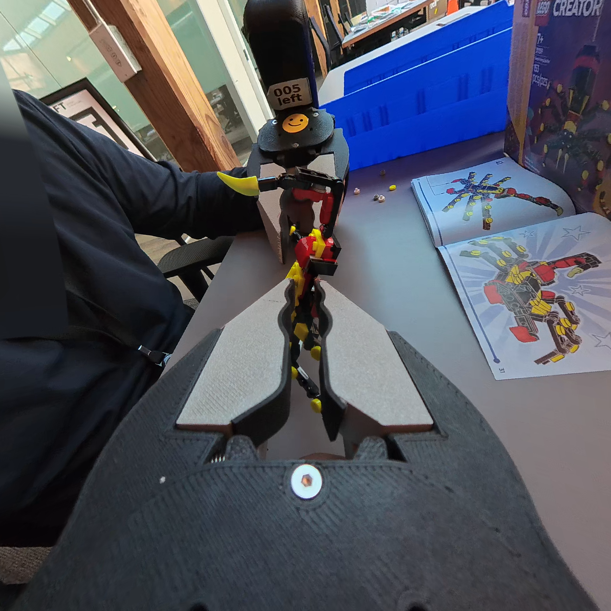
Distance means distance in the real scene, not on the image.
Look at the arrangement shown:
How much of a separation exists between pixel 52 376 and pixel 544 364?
0.415m

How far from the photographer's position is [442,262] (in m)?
0.229

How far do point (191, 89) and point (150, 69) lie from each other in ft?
0.433

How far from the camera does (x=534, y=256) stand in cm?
18.7

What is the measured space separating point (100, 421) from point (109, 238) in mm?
225

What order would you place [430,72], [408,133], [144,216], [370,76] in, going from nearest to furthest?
1. [430,72]
2. [408,133]
3. [144,216]
4. [370,76]

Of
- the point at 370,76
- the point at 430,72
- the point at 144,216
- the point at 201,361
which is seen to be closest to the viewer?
the point at 201,361

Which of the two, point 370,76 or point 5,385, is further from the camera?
point 370,76

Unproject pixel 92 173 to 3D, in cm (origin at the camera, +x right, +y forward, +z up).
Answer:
(-27.8, 33.4, 17.2)

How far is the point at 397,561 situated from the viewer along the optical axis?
4.1 cm

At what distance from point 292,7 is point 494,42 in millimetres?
244

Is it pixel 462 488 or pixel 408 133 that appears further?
pixel 408 133

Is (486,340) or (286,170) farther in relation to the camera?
(286,170)

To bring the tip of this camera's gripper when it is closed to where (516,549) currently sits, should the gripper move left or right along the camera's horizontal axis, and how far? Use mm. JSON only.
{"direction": "right", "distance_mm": 35}

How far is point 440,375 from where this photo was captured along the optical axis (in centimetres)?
7.8

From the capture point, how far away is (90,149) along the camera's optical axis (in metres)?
0.340

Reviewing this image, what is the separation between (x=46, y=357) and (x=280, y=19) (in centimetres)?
36.1

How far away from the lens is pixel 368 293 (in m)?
0.237

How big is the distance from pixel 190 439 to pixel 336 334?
0.180 feet

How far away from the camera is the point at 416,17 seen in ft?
6.963

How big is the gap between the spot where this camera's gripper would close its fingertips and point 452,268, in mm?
135

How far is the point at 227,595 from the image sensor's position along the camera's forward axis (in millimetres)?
37

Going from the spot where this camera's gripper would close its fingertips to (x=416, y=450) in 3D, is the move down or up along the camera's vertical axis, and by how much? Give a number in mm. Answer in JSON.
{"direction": "down", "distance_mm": 47}

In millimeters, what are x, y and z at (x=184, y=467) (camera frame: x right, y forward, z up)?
(-26, 55, -35)

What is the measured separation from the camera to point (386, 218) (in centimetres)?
30.3

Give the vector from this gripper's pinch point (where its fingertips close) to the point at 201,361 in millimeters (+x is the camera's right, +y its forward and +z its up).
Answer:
(-33, -71, -32)

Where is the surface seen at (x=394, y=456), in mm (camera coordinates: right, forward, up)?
(21, 60, -35)
